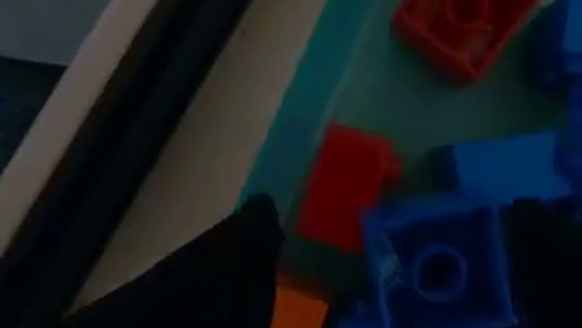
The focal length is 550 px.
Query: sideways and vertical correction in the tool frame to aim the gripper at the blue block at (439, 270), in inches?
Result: Right: 0.5 inches, down: 1.1 inches.
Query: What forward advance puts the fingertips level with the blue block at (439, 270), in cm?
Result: 2.6 centimeters.
